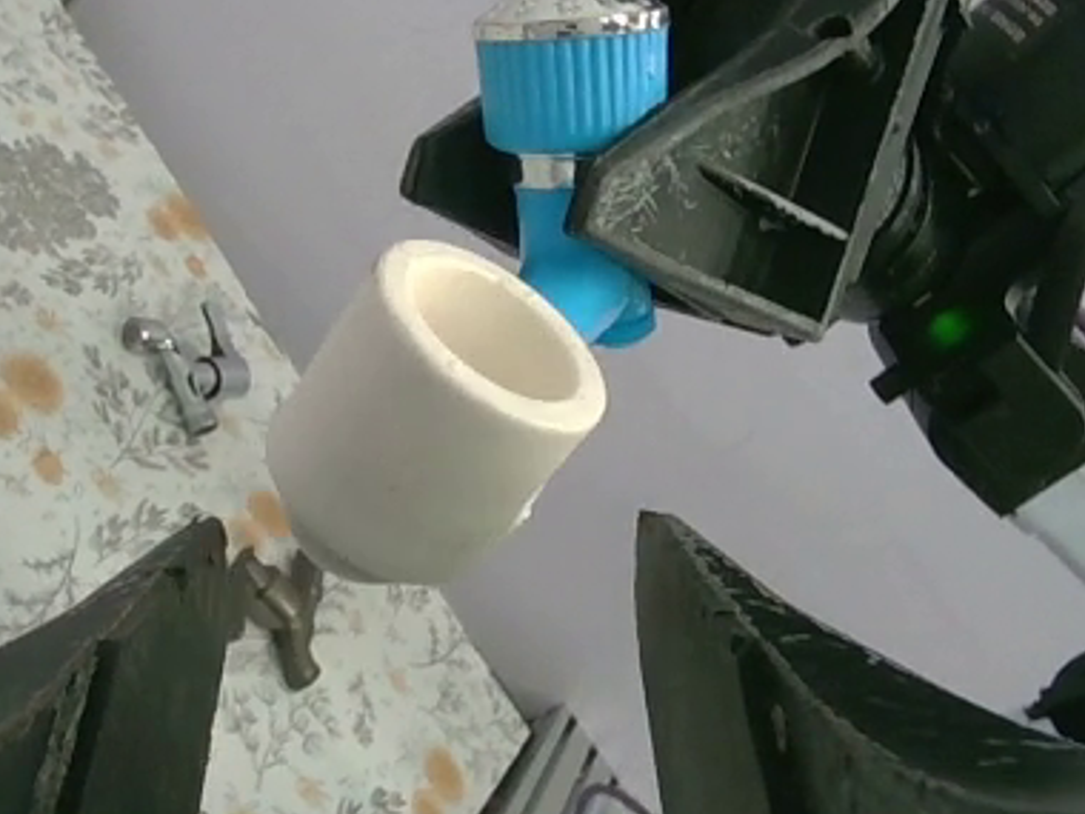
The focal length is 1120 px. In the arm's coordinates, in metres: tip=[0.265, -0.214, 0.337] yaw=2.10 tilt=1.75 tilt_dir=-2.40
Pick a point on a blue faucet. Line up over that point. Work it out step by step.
Blue faucet: pixel (572, 49)
Going straight down, the gripper lands at: (430, 550)
Gap right in the image ≈ -0.013 m, after correcting for the viewing angle (in raw pixels, the point is right of the landing spot)
Gap up in the image ≈ 0.092 m
Image right, in the arm's axes = (cos(yaw), sin(yaw)) = (cos(2.10), sin(2.10)) = (-0.505, 0.863)
Image up, in the arm's axes = (-sin(yaw), cos(yaw)) = (-0.863, -0.505)
Move = gap right * image right + gap up * image up = -0.013 * (-0.505, 0.863) + 0.092 * (-0.863, -0.505) = (-0.073, -0.058) m
New position = tip + move = (0.265, -0.214) + (-0.073, -0.058) = (0.192, -0.272) m
Distance to move = sqrt((-0.073)^2 + (-0.058)^2) = 0.093 m
Lined up to begin with (within 0.02 m)? 0.093 >= 0.02, so no
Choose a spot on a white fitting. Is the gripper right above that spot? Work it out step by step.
White fitting: pixel (443, 398)
Going straight down, the gripper lands at: (430, 550)
Gap right in the image ≈ -0.020 m
Gap up in the image ≈ -0.007 m, after correcting for the viewing angle (in raw pixels, the point is above the landing spot)
Image right, in the arm's axes = (cos(yaw), sin(yaw)) = (cos(2.10), sin(2.10)) = (-0.505, 0.863)
Image up, in the arm's axes = (-sin(yaw), cos(yaw)) = (-0.863, -0.505)
Move = gap right * image right + gap up * image up = -0.020 * (-0.505, 0.863) + (-0.007) * (-0.863, -0.505) = (0.016, -0.014) m
New position = tip + move = (0.265, -0.214) + (0.016, -0.014) = (0.281, -0.228) m
Distance to move = sqrt(0.016^2 + (-0.014)^2) = 0.021 m
Lined up (within 0.02 m)? 0.021 >= 0.02, so no
